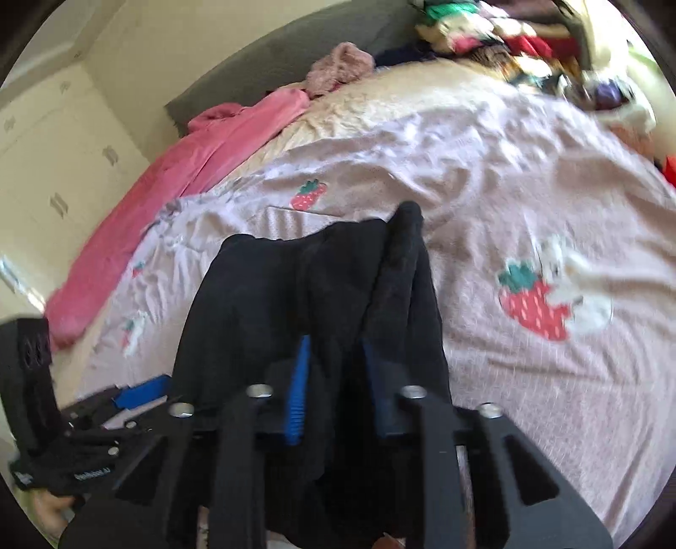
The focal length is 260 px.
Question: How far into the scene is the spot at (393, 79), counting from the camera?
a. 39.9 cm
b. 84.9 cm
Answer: b

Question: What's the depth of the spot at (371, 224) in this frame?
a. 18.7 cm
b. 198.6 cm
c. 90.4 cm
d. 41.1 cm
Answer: a

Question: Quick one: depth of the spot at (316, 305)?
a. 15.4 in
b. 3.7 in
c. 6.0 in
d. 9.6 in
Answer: c

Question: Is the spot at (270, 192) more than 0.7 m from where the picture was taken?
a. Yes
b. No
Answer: b

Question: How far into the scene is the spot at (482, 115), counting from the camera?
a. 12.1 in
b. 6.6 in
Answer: a

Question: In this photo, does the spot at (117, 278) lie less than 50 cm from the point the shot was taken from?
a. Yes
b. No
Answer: b

